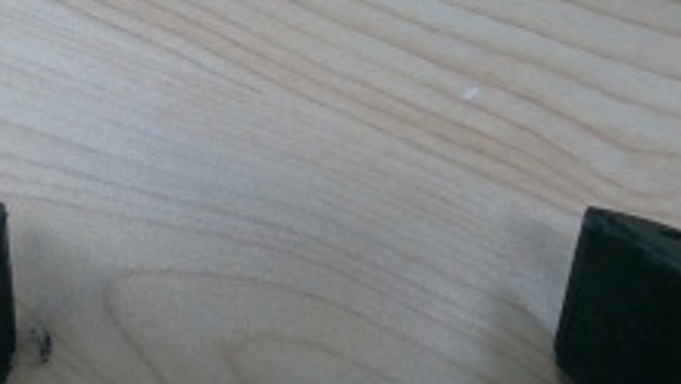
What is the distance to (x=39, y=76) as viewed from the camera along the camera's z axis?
12.0 cm

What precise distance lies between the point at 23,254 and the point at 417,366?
6.5 cm

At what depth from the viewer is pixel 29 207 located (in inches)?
4.22

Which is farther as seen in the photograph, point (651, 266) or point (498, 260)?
point (498, 260)

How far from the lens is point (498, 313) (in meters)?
0.11

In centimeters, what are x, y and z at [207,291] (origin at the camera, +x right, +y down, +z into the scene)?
(-2.1, 1.6, 10.5)

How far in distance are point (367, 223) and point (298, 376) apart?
28mm

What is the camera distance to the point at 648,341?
3.23 inches

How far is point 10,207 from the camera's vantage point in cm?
10.7

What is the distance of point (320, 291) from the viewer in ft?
0.35

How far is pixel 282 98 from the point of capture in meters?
0.12

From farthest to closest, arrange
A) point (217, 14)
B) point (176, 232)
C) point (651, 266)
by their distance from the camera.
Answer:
1. point (217, 14)
2. point (176, 232)
3. point (651, 266)

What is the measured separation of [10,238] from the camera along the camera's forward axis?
10.4 centimetres

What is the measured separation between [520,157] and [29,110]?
0.09 m

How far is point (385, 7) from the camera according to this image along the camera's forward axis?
5.44 inches

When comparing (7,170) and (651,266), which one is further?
(7,170)

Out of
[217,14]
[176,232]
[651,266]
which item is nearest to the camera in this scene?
[651,266]

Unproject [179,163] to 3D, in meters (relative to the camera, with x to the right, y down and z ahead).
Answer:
(-0.028, -0.005, 0.115)

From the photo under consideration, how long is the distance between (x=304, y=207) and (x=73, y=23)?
0.06m

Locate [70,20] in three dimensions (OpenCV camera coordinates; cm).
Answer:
(-5.3, -3.4, 12.7)

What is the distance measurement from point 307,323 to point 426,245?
0.02 m

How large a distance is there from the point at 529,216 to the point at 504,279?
1.3cm

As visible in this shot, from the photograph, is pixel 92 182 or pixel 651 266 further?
pixel 92 182
